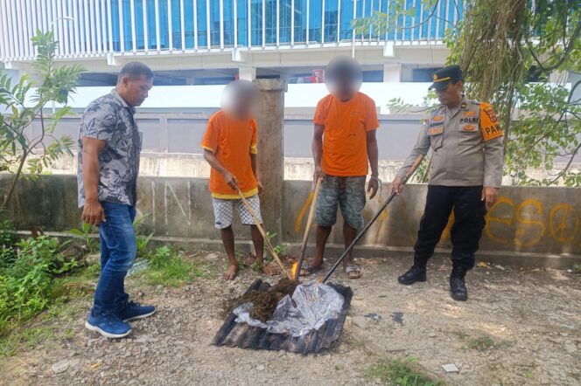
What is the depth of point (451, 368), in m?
2.607
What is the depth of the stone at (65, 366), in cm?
272.1
